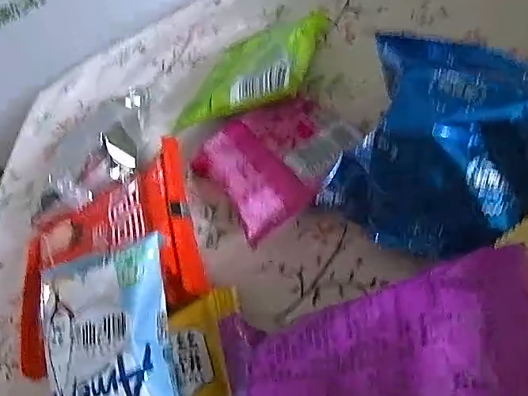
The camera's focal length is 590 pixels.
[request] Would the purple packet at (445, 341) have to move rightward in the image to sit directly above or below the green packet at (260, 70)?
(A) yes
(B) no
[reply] B
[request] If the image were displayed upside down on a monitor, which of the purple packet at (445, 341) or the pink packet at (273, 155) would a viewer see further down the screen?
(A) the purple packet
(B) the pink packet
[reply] B
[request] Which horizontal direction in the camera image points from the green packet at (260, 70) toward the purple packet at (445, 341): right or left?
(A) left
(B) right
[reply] B
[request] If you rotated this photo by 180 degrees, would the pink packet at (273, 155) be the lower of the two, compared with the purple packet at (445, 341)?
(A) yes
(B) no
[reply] A
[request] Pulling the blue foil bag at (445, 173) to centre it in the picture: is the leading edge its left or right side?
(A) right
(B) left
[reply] B
